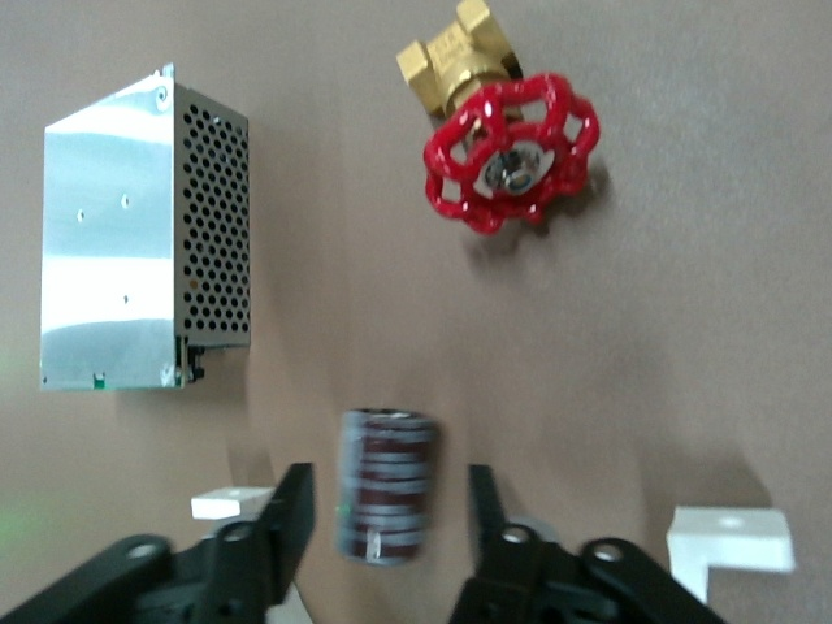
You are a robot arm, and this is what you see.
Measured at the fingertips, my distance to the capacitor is 0.008 m.
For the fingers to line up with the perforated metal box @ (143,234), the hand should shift 0.102 m to the left.
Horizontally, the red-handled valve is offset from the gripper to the right.
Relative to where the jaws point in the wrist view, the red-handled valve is 0.108 m up.
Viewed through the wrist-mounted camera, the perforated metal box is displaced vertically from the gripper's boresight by 0.092 m up.
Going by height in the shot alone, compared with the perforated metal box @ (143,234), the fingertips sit lower.
